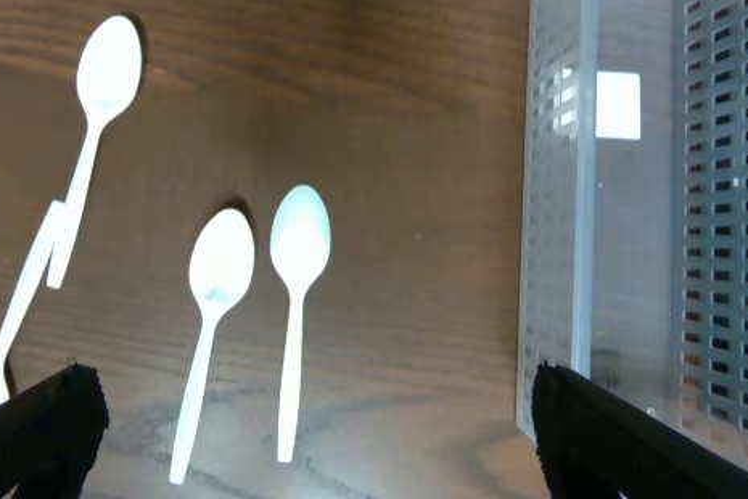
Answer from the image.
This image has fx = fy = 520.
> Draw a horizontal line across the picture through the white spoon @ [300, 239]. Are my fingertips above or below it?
below
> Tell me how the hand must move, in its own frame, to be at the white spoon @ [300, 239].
left 0.7 centimeters, down 8.7 centimeters and forward 21.4 centimeters
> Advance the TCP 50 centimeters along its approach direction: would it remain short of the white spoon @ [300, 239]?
nope
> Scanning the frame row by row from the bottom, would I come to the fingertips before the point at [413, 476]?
nope
